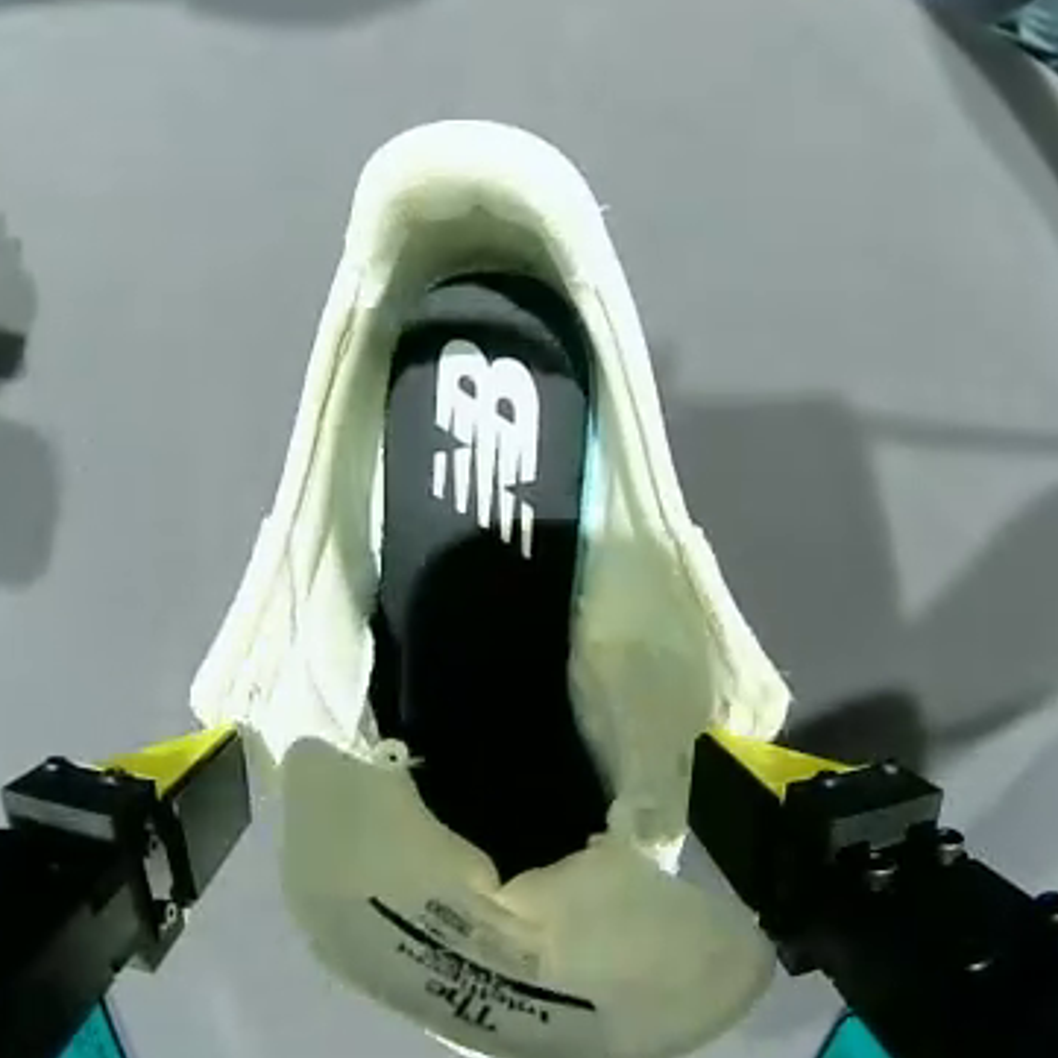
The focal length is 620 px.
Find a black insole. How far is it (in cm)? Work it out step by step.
Position in the image: (473, 549)
Opposite edges: (380, 581), (576, 573)
Size in pixels = √((576 − 380)² + (581 − 573)²) = 196 px
Actual size ≈ 5.6 cm
Distance from the camera = focal length × actual size ÷ size in pixels = 620 × 5.6 ÷ 196 = 17.7 cm
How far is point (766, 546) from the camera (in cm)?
21.5
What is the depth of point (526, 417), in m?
0.17
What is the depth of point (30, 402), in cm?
20.9
